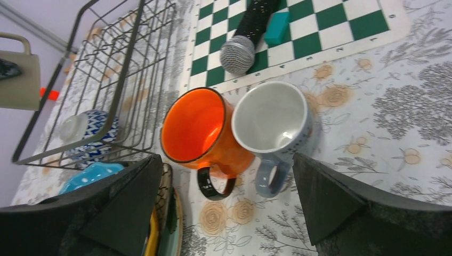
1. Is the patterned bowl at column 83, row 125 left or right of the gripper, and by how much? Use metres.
0.250 left
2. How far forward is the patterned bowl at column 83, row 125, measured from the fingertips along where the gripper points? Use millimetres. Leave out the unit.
180
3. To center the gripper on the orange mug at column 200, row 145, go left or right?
left
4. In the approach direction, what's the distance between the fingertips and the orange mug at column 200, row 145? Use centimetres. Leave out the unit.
10.6
